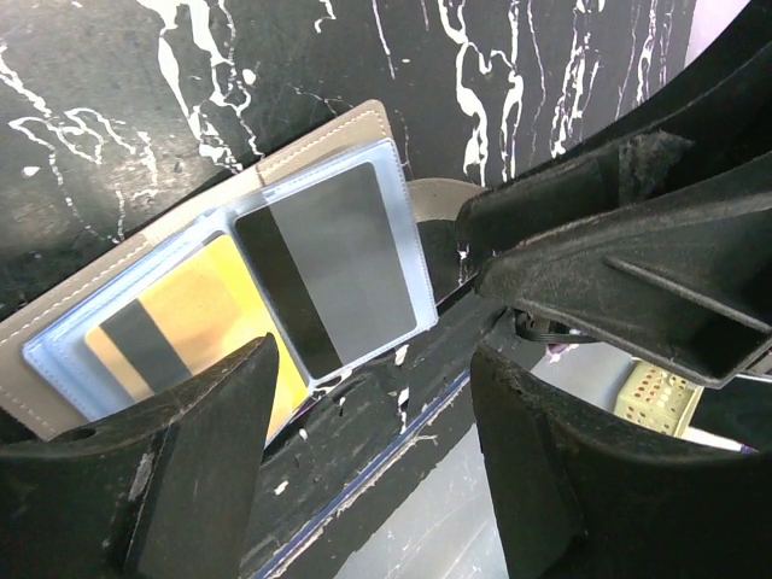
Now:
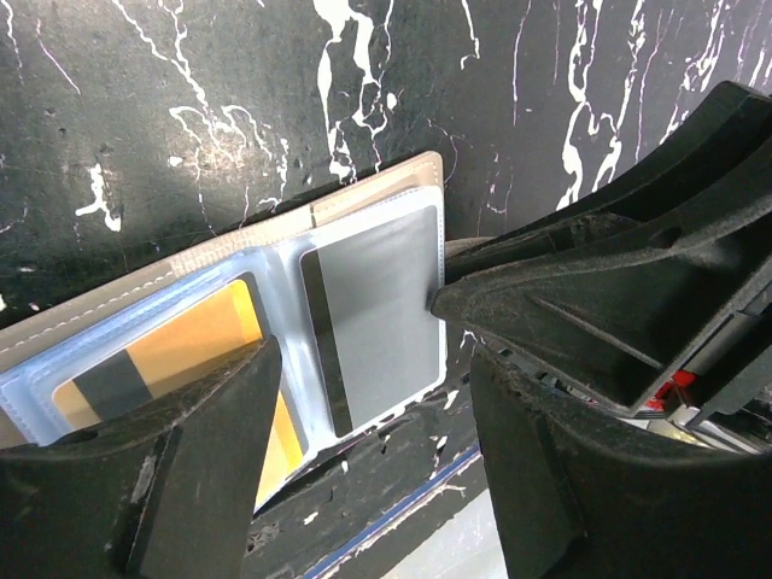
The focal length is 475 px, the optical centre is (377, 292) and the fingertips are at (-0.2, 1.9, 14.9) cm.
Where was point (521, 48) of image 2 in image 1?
[380, 2]
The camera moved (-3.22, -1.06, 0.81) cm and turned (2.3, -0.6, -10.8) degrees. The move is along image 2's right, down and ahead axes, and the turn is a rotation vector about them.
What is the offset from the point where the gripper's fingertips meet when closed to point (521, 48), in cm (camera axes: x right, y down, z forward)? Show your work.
Match in image 1: (380, 2)
Lens distortion: small
Without the rotation = (380, 2) rotated by (-2.3, 0.6, 10.8) degrees = (436, 33)
Shift in x = 436 - 521 = -85 px
Pixels from centre = 436 - 377 = 59 px
Depth = (focal length * move right - pixels from centre * move ahead) / shift = (475 * (-3.22) - 59 * 0.81) / (-85) = (-1529.5 - 47.79) / (-85) = -1577.29 / (-85) = 18.6 cm
Right of the camera ~ 5.7 cm
Down from the camera ~ -9.7 cm
From the fingertips = (right, down, depth) - fingertips = (5.7, -9.7, 18.6) - (-0.2, 1.9, 14.9) = (5.9, -11.6, 3.7) cm
Between the fingers? no
